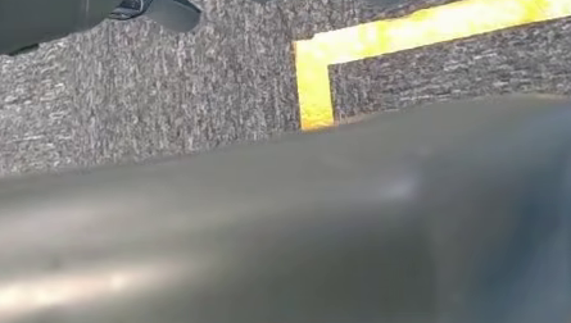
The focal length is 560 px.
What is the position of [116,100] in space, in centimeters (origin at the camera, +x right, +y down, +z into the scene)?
(-21.1, -7.6, 67.9)

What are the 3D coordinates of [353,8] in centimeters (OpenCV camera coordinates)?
(7.1, -16.1, 57.2)

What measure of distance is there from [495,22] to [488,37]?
0.02 metres

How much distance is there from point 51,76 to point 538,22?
585mm

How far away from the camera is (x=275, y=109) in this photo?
0.60m

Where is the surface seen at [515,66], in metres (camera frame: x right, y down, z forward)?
(0.213, -0.089, 0.513)

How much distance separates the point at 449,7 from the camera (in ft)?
1.76

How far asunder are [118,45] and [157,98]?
9.3 cm

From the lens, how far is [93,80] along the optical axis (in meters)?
0.69

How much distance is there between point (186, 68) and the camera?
25.35 inches

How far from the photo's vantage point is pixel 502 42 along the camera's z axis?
0.52m

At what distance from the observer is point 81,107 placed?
69.8 centimetres

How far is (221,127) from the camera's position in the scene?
62.3cm

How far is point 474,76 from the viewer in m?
0.53

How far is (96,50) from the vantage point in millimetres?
696

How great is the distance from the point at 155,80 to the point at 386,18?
282mm
